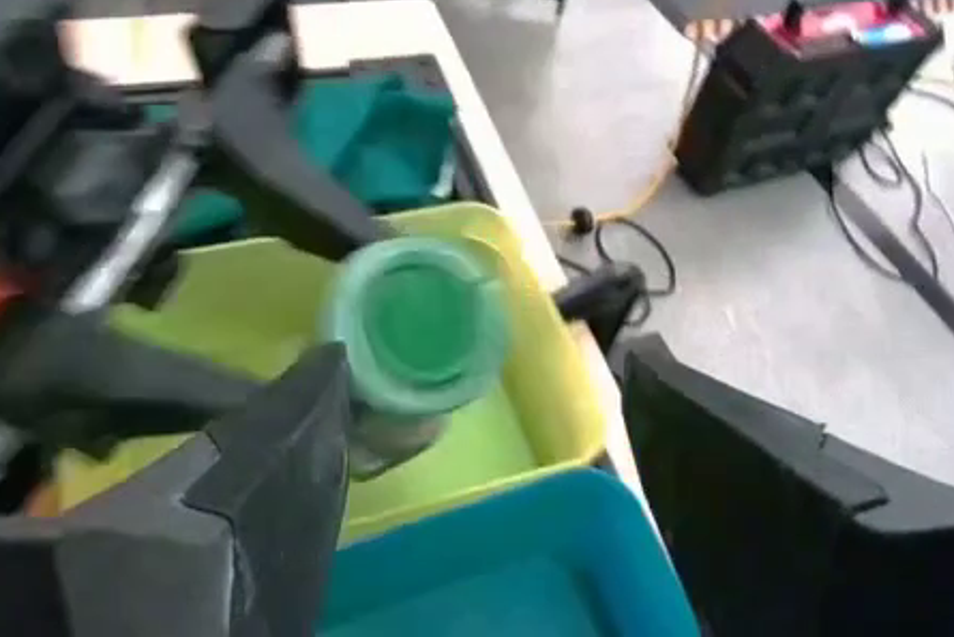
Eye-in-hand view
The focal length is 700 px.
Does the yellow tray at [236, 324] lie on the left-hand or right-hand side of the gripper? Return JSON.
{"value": "left"}
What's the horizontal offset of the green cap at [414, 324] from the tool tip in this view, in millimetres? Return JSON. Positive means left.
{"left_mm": 14}
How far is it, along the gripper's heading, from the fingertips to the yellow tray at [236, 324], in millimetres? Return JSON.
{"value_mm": 191}
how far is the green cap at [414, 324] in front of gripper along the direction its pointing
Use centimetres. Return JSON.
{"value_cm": 5.9}
